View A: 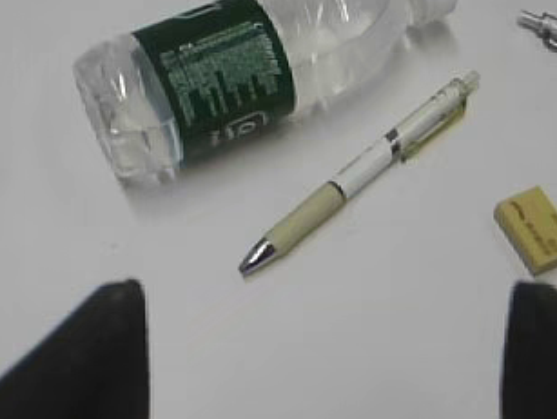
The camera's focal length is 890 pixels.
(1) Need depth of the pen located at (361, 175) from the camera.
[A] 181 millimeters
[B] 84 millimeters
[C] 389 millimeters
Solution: [C] 389 millimeters
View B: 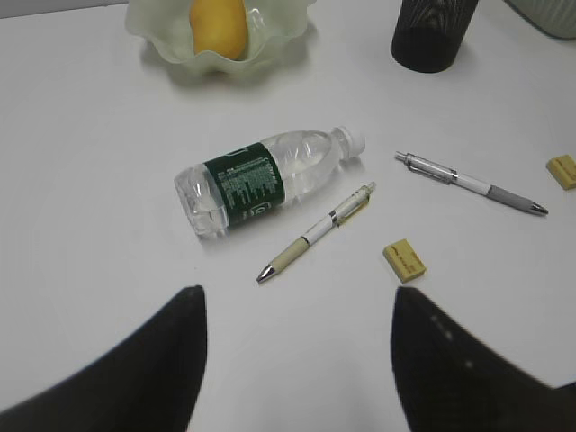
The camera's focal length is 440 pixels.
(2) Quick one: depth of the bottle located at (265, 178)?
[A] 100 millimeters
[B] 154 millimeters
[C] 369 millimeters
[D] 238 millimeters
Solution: [C] 369 millimeters
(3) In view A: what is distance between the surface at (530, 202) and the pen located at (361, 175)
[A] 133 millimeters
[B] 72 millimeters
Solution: [B] 72 millimeters
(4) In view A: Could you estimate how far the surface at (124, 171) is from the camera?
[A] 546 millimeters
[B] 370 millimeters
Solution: [B] 370 millimeters
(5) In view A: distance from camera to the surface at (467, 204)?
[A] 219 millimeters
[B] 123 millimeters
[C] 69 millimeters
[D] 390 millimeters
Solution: [D] 390 millimeters
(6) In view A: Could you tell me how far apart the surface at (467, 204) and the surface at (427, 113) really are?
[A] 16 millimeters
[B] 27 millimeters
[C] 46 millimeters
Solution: [C] 46 millimeters
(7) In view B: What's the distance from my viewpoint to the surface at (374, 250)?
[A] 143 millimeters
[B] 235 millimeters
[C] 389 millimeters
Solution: [C] 389 millimeters
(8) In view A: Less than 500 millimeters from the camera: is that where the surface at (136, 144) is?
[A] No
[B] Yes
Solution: [B] Yes
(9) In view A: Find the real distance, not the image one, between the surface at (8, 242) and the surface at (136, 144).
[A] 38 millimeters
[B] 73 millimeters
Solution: [B] 73 millimeters
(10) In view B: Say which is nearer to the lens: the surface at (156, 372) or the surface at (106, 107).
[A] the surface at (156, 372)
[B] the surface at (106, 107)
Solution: [A] the surface at (156, 372)
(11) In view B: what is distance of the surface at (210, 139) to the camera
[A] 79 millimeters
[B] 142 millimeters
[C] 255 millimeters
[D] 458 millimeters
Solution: [D] 458 millimeters
